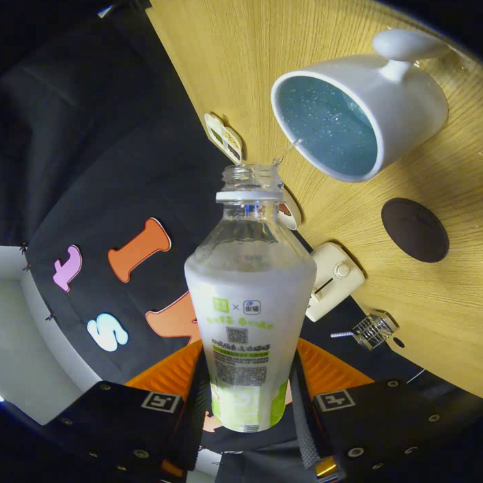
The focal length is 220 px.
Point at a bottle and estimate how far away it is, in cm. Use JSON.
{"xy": [251, 266], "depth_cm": 8.3}
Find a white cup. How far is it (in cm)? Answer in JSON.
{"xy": [382, 98], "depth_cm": 5.6}
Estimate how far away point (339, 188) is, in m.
0.32
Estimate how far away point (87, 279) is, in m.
0.79
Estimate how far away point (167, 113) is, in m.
0.80
